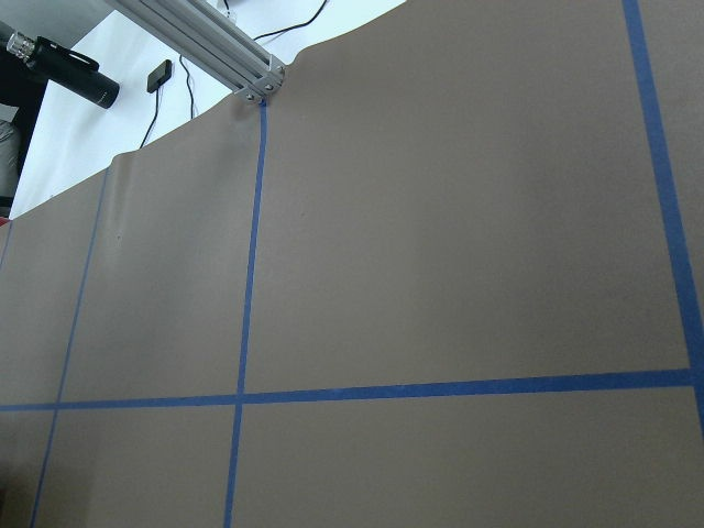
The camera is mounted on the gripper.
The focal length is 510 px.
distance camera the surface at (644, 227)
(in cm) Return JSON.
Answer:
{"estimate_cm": 33.2}
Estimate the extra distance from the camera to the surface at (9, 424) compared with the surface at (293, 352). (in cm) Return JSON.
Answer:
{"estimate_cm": 33.5}
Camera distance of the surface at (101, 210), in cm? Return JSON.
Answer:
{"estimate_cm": 84.1}
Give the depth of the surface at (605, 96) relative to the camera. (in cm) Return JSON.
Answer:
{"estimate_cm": 37.4}
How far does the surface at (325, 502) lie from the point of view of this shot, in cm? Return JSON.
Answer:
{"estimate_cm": 41.9}
